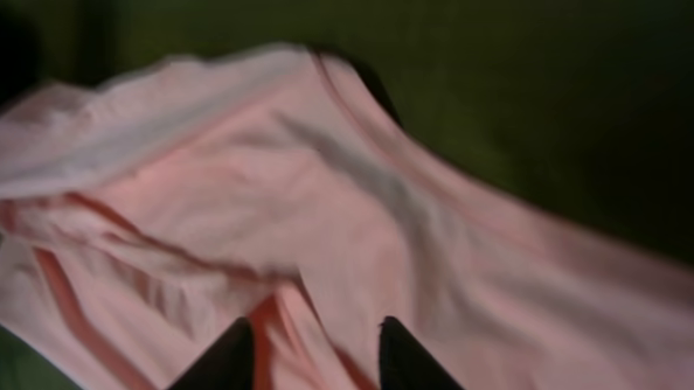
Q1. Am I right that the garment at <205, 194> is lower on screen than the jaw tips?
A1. no

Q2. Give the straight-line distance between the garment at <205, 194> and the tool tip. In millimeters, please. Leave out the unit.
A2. 222

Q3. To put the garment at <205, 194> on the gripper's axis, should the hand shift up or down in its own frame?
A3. down

